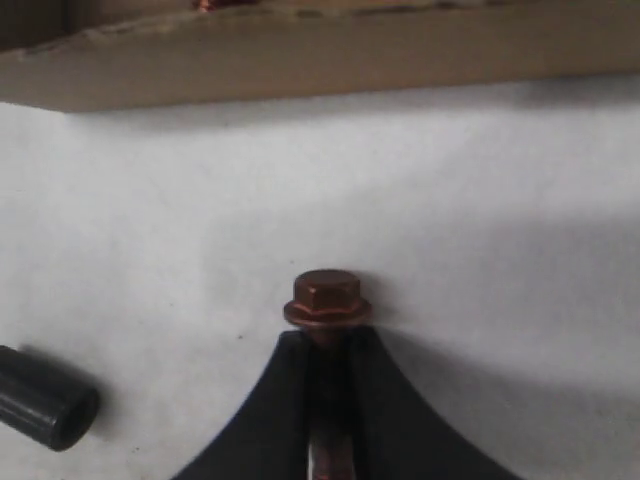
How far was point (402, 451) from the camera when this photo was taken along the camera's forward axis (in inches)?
2.76

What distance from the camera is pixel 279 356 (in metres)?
0.102

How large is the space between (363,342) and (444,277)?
0.023 metres

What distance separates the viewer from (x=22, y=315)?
13.6 cm

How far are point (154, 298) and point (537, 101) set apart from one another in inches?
3.94

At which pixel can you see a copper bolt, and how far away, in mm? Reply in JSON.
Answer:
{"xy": [327, 298], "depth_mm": 104}

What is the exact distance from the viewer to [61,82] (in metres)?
0.094

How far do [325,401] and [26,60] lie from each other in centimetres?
8.5

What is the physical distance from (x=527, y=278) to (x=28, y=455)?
0.141m

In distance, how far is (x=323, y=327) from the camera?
0.102 metres

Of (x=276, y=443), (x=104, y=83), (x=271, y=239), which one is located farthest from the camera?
(x=271, y=239)

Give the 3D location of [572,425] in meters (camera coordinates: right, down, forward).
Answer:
(0.052, 0.043, 0.103)

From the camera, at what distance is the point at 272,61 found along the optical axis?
85 mm

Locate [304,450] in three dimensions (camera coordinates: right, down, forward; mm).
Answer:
(-3, 45, 96)

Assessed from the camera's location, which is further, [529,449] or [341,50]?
[529,449]

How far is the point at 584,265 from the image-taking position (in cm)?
10.1

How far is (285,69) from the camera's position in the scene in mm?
90

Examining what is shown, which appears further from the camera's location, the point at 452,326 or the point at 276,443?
the point at 452,326
